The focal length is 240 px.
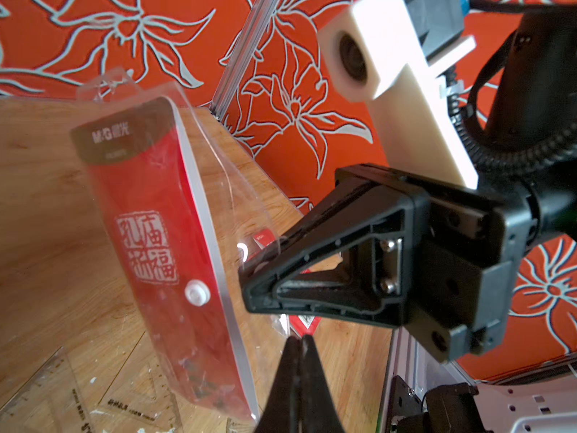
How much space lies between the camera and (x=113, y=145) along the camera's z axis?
0.109 m

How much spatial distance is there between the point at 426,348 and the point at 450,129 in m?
0.102

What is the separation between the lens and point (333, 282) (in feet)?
0.426

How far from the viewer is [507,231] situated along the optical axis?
0.093 meters

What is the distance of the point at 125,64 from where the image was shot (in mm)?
473

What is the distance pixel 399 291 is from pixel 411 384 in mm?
490

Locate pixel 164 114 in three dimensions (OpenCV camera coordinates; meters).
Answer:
(-0.051, -0.040, 0.101)

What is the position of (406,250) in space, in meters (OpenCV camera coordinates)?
(0.056, 0.015, 0.112)

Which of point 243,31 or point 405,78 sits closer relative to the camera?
point 405,78

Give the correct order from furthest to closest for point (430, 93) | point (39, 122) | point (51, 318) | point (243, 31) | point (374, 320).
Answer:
1. point (243, 31)
2. point (39, 122)
3. point (51, 318)
4. point (374, 320)
5. point (430, 93)

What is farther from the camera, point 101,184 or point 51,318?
point 51,318

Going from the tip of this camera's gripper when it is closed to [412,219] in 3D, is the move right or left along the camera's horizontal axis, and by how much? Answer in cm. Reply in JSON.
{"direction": "right", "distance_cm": 5.1}

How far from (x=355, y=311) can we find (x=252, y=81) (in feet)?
2.251

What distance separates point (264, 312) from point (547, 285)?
66.5 cm

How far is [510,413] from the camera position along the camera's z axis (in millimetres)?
297

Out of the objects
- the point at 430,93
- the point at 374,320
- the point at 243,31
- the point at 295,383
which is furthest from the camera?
the point at 243,31

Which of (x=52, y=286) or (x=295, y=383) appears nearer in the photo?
(x=295, y=383)

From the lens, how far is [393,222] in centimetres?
10.9

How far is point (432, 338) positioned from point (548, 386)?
335 mm

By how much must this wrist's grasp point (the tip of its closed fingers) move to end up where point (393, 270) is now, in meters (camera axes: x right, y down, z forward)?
(0.047, -0.023, 0.020)

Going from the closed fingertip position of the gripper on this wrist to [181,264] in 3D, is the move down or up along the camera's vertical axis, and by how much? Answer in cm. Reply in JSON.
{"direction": "up", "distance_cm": 2.6}

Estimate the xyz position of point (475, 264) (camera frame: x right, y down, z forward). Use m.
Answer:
(0.080, 0.019, 0.100)

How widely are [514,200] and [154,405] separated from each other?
33.5 cm

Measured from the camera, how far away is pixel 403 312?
4.88 inches

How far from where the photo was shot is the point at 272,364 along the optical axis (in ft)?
0.685

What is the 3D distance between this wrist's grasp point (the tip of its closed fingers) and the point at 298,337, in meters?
0.326

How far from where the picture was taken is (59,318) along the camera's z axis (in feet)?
0.842
